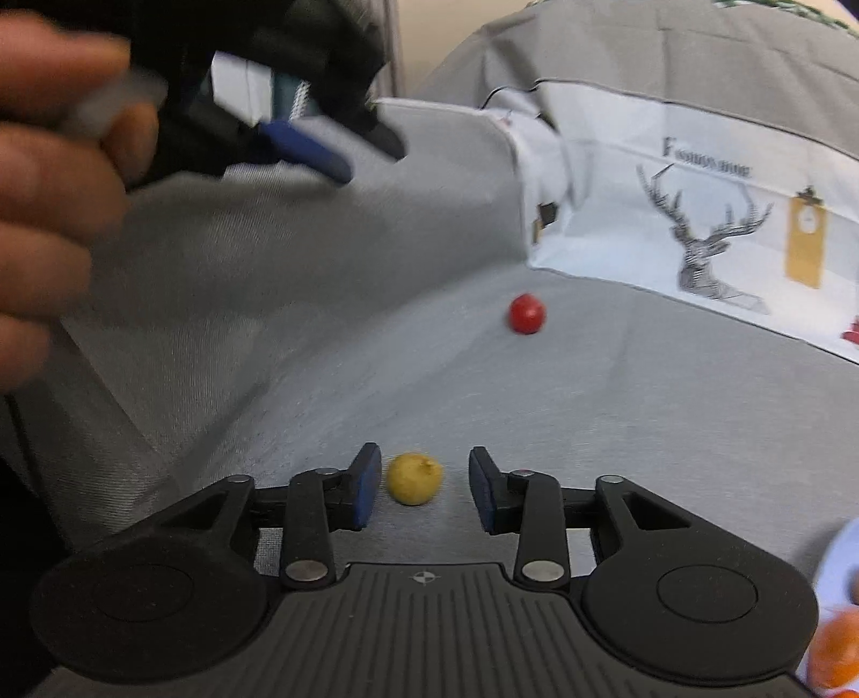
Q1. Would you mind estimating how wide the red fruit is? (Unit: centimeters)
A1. I'd estimate 3.4 centimeters.

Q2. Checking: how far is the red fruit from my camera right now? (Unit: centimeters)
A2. 31.4 centimeters or so.

